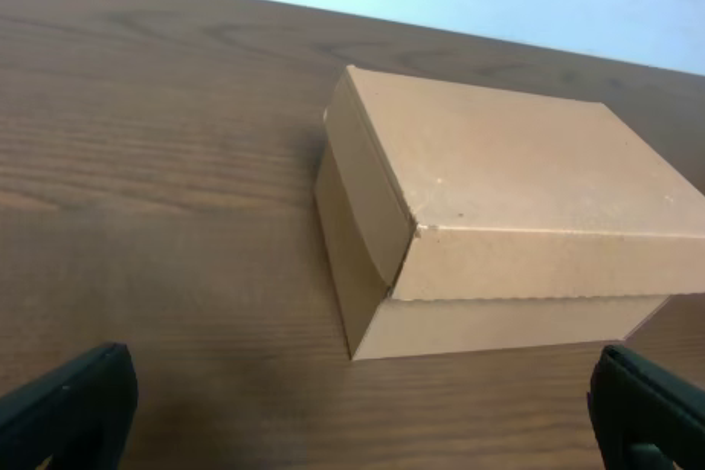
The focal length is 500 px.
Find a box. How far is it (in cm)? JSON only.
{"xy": [519, 231], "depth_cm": 20.7}
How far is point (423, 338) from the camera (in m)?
0.263
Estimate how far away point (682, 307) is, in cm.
36.9
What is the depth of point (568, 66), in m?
0.685
